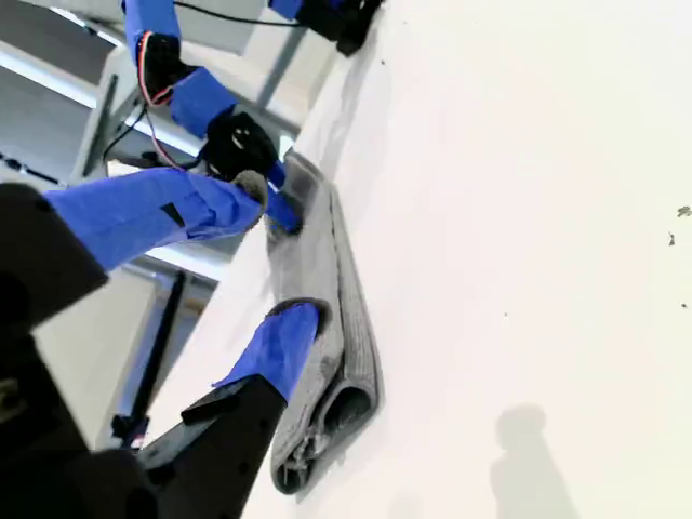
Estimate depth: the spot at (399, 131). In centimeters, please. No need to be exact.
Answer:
Approx. 42 centimeters
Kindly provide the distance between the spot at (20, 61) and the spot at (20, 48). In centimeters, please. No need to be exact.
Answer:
Approx. 6 centimeters
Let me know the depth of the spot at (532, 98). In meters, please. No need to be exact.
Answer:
Approx. 0.25 meters
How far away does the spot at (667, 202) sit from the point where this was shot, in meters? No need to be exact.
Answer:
Approx. 0.16 meters
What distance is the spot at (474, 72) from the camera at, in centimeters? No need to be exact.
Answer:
Approx. 34 centimeters
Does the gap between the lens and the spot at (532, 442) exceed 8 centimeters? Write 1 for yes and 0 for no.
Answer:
1
